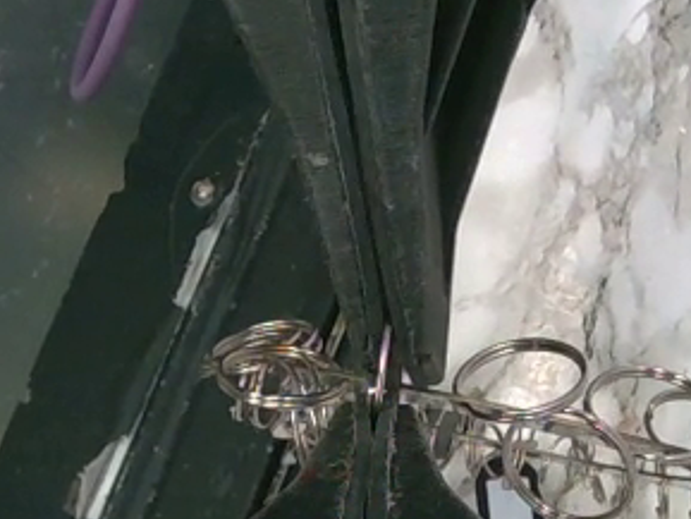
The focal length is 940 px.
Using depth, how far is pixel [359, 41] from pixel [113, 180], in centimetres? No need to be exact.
Estimated: 32 cm.
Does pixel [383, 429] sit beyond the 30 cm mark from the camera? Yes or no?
no
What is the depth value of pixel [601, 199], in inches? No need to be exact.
About 14 in from the camera.
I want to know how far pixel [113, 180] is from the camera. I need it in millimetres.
Estimated at 433 mm.
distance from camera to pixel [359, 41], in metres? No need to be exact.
Maybe 0.13 m.
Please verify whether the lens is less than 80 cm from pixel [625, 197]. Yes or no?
yes
